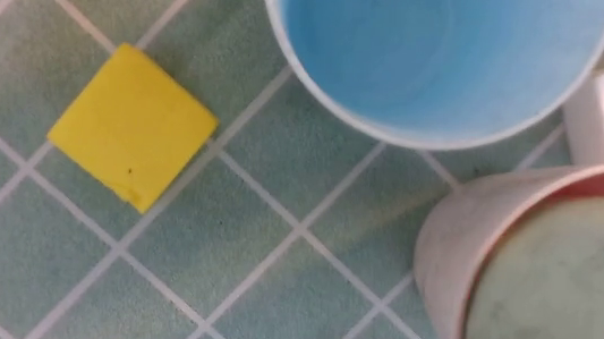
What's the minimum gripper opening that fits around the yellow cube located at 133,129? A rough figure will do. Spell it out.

Four centimetres

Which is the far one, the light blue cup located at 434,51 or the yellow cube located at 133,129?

The light blue cup

